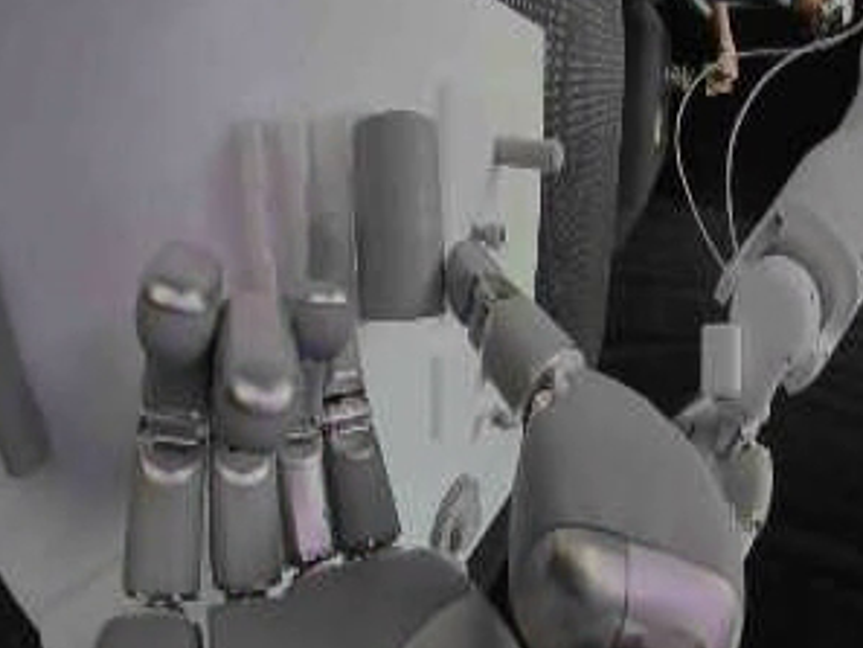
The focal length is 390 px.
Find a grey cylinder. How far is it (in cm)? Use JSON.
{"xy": [396, 213], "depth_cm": 13.8}
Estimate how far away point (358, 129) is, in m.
0.137
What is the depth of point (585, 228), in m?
0.456
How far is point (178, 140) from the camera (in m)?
0.101
